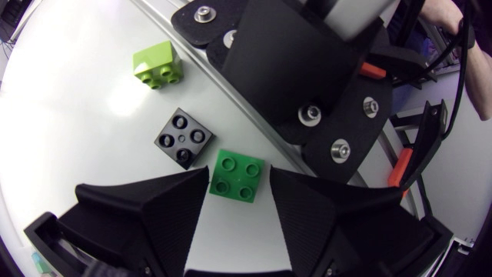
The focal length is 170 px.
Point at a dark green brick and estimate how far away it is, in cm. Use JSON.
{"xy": [236, 173], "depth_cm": 11.3}
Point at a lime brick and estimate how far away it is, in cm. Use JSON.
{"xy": [157, 63], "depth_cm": 10.7}
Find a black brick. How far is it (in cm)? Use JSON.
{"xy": [183, 138], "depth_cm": 11.5}
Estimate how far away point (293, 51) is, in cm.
5.4
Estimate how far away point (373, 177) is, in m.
0.096
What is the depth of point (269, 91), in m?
0.075
